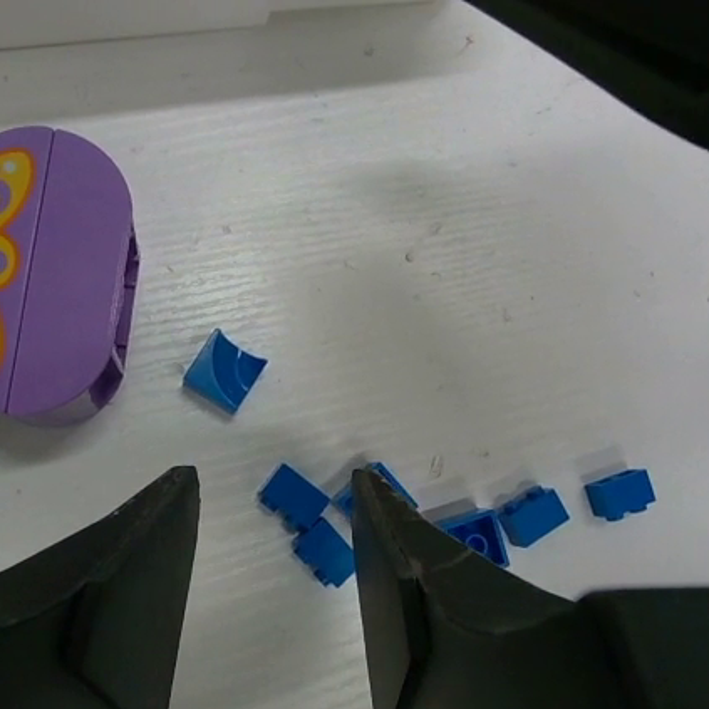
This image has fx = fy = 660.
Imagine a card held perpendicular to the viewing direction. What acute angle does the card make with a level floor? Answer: about 19 degrees
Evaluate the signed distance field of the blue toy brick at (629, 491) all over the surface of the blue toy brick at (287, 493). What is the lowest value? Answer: about 7.7 centimetres
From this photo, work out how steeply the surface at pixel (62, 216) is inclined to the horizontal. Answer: about 1 degree
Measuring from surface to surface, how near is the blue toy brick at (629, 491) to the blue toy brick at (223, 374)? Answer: about 9.8 centimetres
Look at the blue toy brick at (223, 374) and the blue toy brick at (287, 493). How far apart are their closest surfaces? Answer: about 1.8 centimetres
